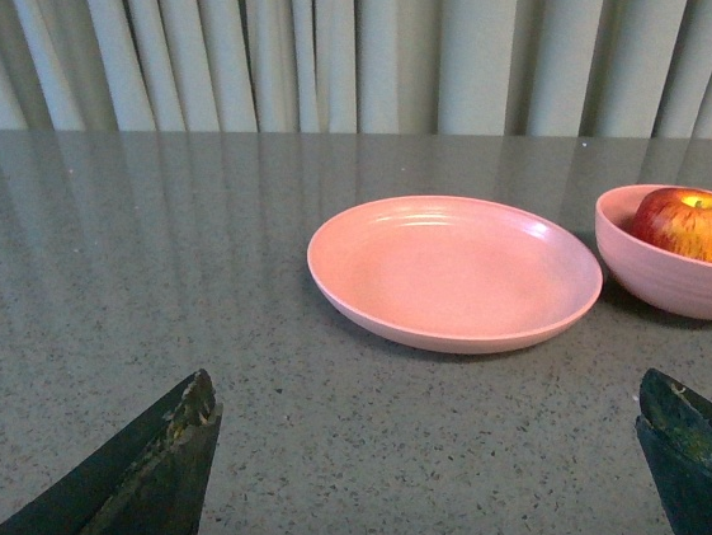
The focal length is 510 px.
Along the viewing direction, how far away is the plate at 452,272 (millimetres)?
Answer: 365mm
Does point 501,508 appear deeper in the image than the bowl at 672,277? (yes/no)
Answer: no
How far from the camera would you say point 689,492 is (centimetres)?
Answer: 8.2cm
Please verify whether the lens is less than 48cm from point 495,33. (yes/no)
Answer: no
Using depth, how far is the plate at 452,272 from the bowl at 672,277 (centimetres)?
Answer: 13.8cm
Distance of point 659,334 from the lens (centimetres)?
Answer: 31.0cm
